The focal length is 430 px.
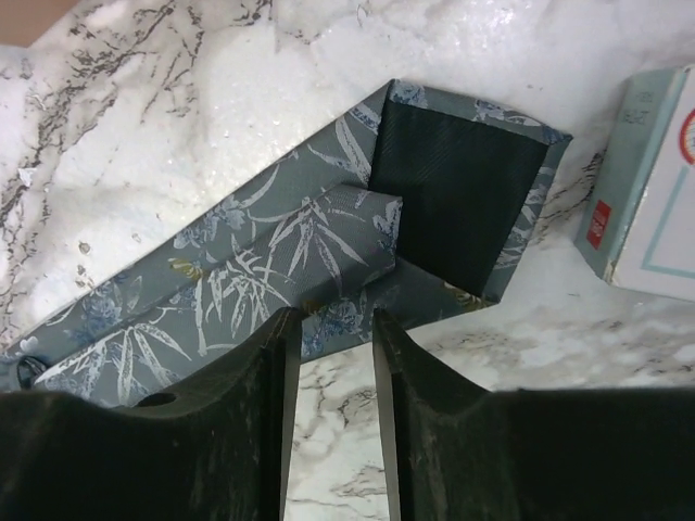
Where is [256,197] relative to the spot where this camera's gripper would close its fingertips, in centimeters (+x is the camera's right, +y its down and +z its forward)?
(-2.9, -4.4, 0.8)

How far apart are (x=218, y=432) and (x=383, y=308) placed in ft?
0.278

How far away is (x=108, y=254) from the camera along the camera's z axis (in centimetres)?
18.5

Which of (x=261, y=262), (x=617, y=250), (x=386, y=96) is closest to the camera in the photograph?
(x=617, y=250)

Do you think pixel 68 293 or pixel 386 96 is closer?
pixel 386 96

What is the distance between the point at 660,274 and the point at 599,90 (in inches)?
2.25

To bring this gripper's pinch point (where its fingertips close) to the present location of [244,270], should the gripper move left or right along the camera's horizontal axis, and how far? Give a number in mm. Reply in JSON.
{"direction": "left", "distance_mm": 35}

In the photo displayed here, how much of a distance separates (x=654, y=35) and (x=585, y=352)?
10.4 cm

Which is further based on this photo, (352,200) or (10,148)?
(10,148)

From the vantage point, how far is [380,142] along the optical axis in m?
0.141

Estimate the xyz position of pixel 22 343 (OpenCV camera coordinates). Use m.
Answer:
(-0.159, 0.039, 0.203)

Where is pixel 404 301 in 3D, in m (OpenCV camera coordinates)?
(0.018, 0.013, 0.147)

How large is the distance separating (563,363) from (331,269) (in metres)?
0.094

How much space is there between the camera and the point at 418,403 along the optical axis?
0.222 feet

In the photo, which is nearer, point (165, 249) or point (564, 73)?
point (564, 73)

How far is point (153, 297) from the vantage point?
0.594 feet

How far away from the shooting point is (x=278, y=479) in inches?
4.42

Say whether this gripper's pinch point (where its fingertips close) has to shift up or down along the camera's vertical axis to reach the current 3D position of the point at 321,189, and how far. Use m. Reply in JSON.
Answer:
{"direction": "up", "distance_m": 0.046}

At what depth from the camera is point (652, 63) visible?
120 mm

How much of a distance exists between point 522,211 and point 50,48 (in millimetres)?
181

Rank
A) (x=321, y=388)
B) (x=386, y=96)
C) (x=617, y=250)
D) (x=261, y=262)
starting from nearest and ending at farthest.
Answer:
(x=617, y=250) → (x=386, y=96) → (x=261, y=262) → (x=321, y=388)

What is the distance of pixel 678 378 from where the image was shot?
0.499 feet

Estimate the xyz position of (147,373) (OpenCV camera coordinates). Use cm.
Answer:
(-8.9, 4.8, 18.5)

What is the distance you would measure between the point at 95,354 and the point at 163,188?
8.7 cm

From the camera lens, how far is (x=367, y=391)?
182 mm

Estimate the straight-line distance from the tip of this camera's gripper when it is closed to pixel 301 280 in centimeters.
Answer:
1.8

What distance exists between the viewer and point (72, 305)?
0.639 ft
